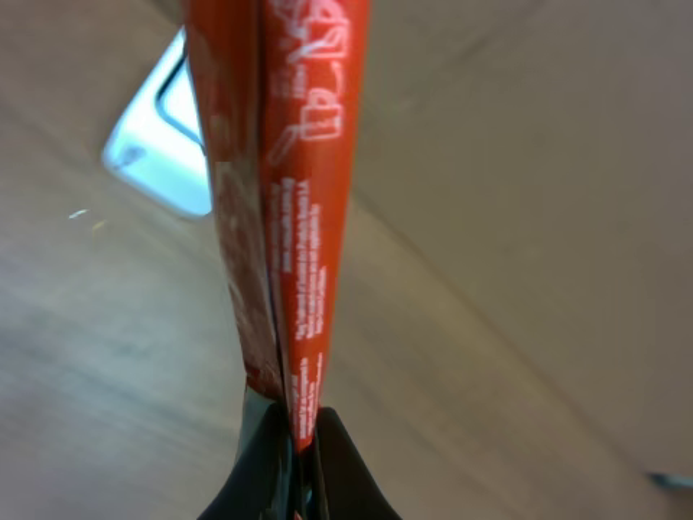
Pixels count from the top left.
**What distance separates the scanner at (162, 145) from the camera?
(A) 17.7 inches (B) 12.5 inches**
(B) 12.5 inches

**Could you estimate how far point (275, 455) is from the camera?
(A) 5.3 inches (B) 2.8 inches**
(B) 2.8 inches

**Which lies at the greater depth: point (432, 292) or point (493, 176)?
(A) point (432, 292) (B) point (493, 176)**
(A) point (432, 292)

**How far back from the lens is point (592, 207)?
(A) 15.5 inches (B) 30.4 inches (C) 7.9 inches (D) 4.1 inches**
(A) 15.5 inches

